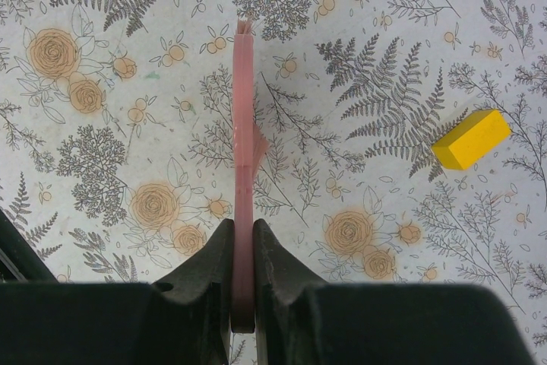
Edge to edge, how wide is the small yellow block located at (482, 129)?
Options: 13.1 centimeters | 3.2 centimeters | 6.4 centimeters | 26.7 centimeters
3.2 centimeters
Quick one: depth of the pink brush located at (243, 274)?
Options: 5.7 centimeters | 11.5 centimeters
11.5 centimeters
please estimate depth for the small yellow block located at (482, 129)
Options: 26.3 centimeters | 54.7 centimeters | 113.6 centimeters
26.3 centimeters
